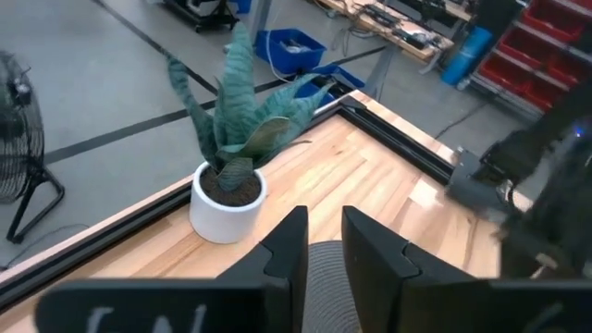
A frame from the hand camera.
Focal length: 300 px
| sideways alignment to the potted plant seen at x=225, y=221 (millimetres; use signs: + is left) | 101 |
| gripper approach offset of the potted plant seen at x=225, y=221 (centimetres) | 22.6 |
